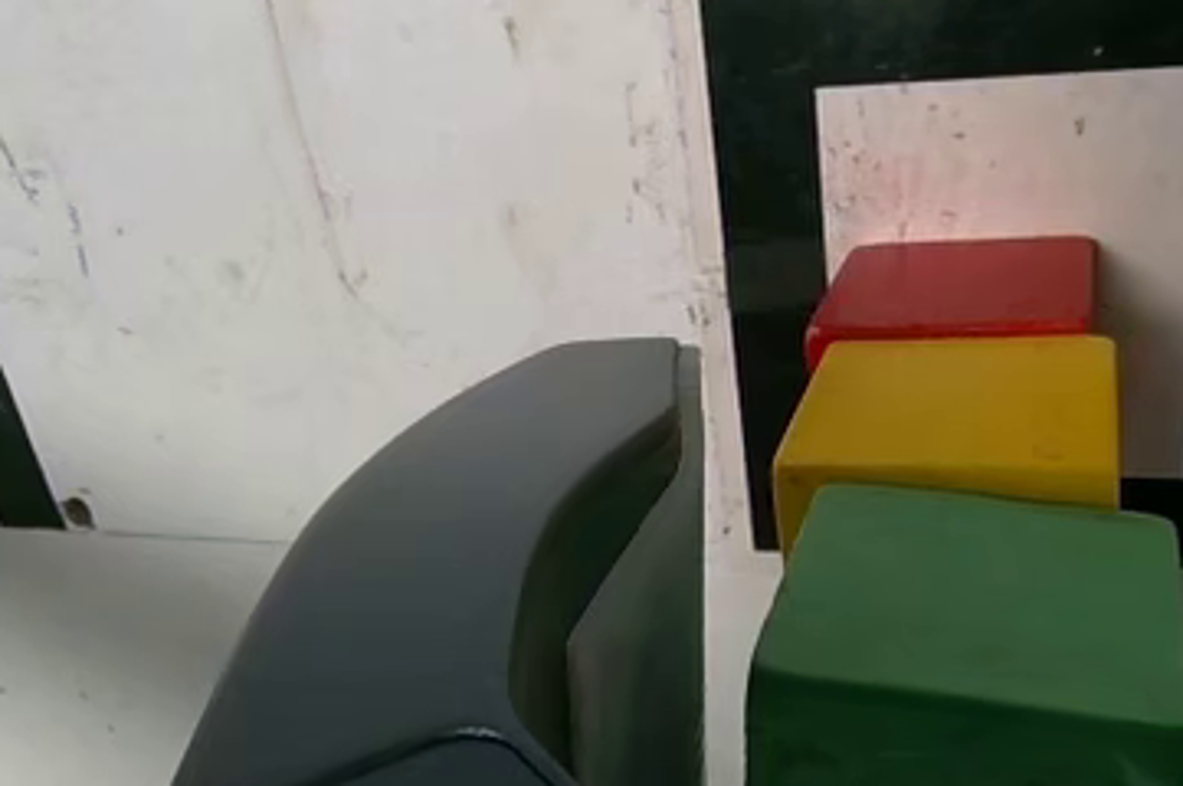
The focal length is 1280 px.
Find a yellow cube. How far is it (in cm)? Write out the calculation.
Position in the image: (1010, 417)
Opposite edges: (777, 452), (1115, 405)
Span in pixels = sqrt((1115 - 777)^2 + (452 - 405)^2) = 341 px
Actual span: about 4.0 cm
Distance = focal length * actual span / span in pixels = 1280 * 4.0 / 341 = 15.0 cm
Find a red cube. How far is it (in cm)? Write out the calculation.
Position in the image: (1017, 286)
Opposite edges: (817, 309), (1094, 273)
Span in pixels = sqrt((1094 - 817)^2 + (309 - 273)^2) = 279 px
Actual span: about 4.2 cm
Distance = focal length * actual span / span in pixels = 1280 * 4.2 / 279 = 19.3 cm
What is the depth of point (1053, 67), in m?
0.196
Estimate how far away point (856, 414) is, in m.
0.159
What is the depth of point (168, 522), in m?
0.295
